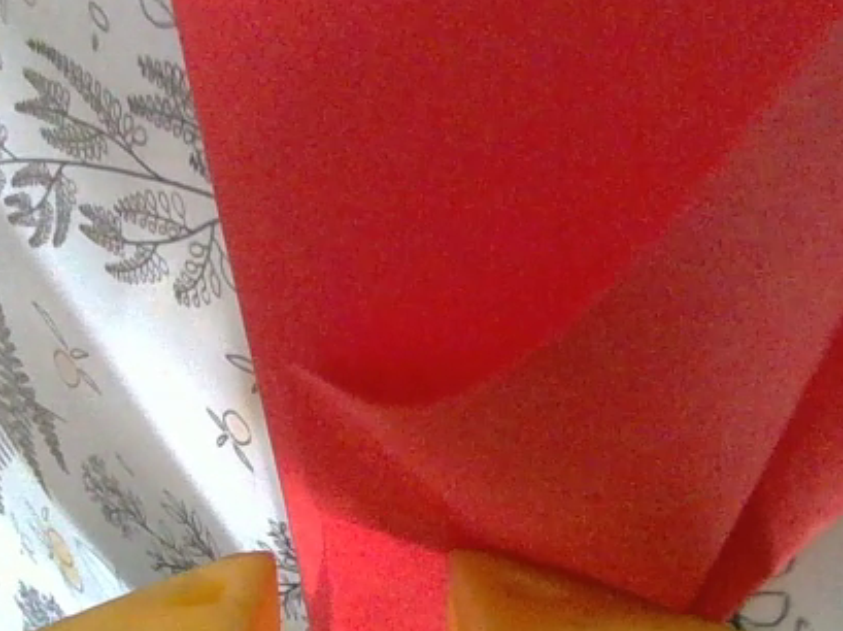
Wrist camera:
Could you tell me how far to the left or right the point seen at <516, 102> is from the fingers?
Looks like 12 mm right.

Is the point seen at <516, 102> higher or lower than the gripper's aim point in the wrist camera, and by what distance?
You need 57 mm up.

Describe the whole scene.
A smooth red sheet of material, possibly cloth, with soft folds fills most of the view. Beneath it is a white surface printed with dark leafy branches and small plant drawings. Two yellow-orange gripper tips are visible along the bottom edge.

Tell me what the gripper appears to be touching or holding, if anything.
Possibly the red material between its tips

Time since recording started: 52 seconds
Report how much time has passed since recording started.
52 seconds have passed since recording started.

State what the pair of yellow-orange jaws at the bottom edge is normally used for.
They are normally used for gripping and picking up objects.

